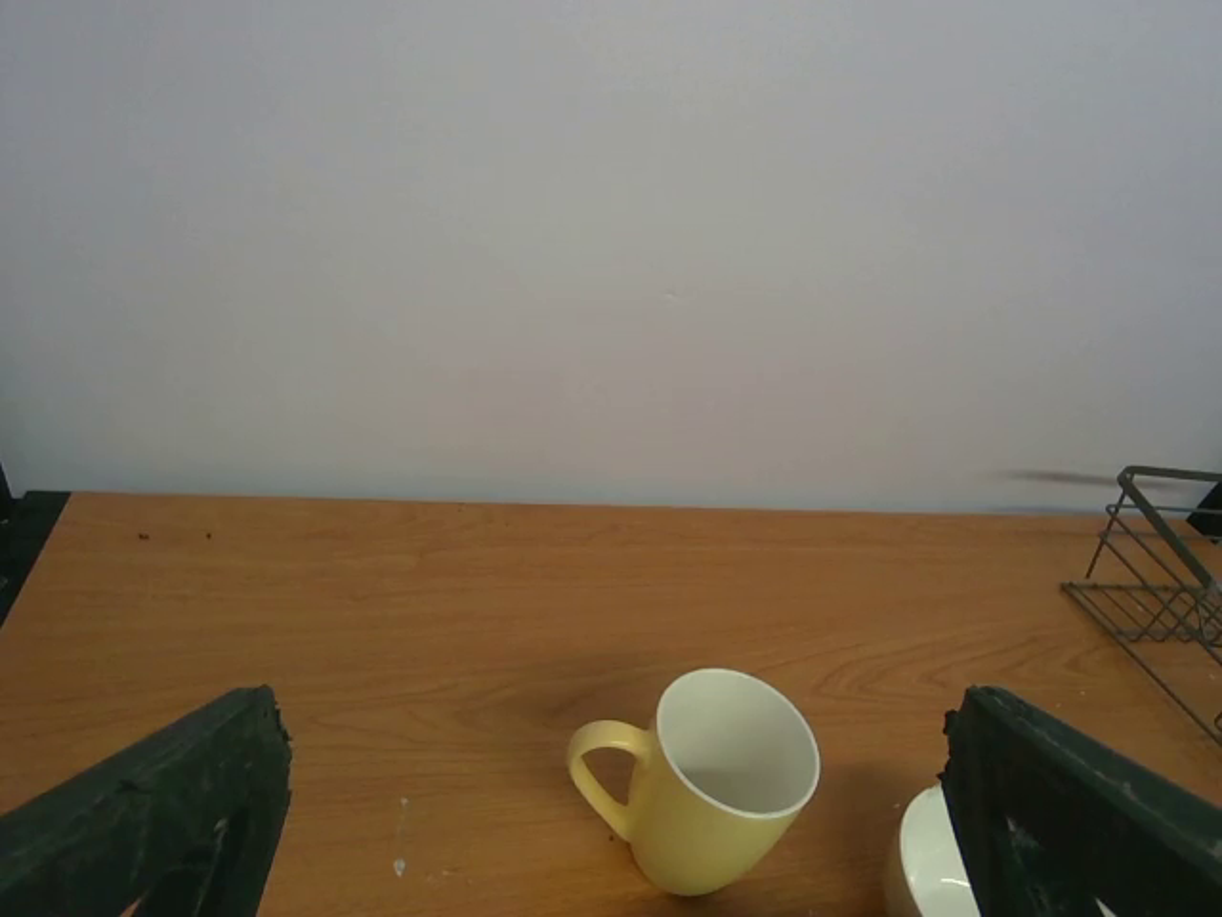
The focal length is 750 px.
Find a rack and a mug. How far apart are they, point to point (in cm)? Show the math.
Rack: pixel (1152, 593), depth ~ 72.1 cm
Mug: pixel (728, 755), depth ~ 39.5 cm
Gap across the image ~ 47.0 cm
Depth gap = 72.1 - 39.5 = 32.6 cm
Total distance = sqrt(gap across the image**2 + depth gap**2) = sqrt(47.0**2 + 32.6**2) = 57.2 cm
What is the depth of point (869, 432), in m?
0.68
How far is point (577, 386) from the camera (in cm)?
57.9
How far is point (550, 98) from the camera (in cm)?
45.2
